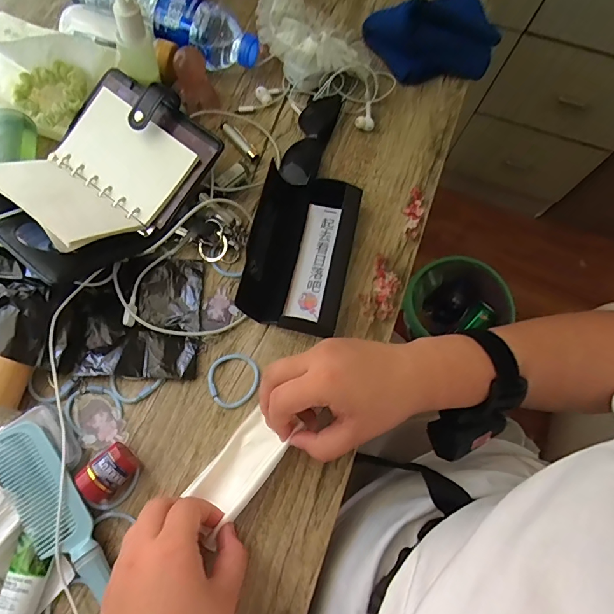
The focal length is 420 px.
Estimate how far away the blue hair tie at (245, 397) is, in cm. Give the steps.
Edges: (233, 353), (233, 410)
Real size ≈ 5.2 cm
Size in pixels = 410 − 353 = 57 px
Depth = focal length × real size ÷ size in pixels = 420 × 5.2 ÷ 57 = 38.3 cm
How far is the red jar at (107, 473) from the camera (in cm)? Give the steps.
Edges: (82, 498), (133, 453)
Real size ≈ 5.5 cm
Size in pixels = √((133 − 82)² + (498 − 453)²) = 68 px
Depth = focal length × real size ÷ size in pixels = 420 × 5.5 ÷ 68 = 34.0 cm
